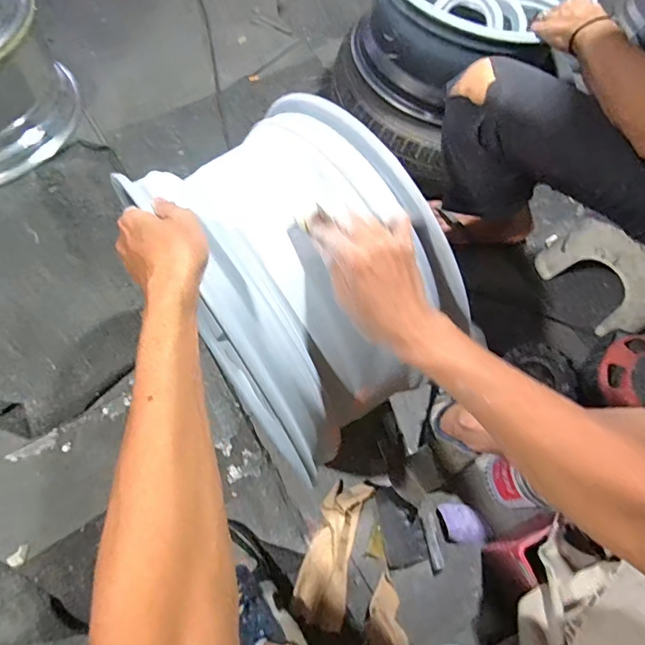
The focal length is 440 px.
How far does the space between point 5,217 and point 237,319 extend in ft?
2.503

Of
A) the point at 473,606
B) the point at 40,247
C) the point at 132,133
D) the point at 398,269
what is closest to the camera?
the point at 398,269

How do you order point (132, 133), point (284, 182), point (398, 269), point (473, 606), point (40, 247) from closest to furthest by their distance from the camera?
point (398, 269) < point (284, 182) < point (473, 606) < point (40, 247) < point (132, 133)

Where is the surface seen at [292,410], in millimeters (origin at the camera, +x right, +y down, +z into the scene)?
(-28, 81, 423)

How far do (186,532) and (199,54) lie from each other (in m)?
1.204

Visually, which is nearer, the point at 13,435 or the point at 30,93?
the point at 13,435

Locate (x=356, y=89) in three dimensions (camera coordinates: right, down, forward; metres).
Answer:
(0.070, -0.484, 0.883)

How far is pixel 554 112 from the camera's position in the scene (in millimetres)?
547

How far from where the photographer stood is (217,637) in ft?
0.808

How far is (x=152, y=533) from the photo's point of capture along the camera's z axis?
24.6 centimetres

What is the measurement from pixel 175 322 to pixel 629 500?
33.9cm

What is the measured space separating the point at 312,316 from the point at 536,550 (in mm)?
426

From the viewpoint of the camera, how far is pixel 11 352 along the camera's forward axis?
769 millimetres

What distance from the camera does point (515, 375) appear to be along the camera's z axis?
369mm

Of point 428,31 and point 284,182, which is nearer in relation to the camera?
point 284,182

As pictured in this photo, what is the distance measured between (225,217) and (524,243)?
0.754 m

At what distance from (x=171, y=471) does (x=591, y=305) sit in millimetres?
897

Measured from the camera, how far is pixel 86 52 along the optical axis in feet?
3.545

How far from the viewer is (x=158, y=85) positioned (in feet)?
3.460

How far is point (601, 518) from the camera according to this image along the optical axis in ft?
1.077

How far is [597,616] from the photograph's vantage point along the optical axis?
1.444 ft

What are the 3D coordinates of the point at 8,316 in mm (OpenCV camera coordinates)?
(-556, -14, 796)

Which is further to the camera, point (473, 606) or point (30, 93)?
point (30, 93)
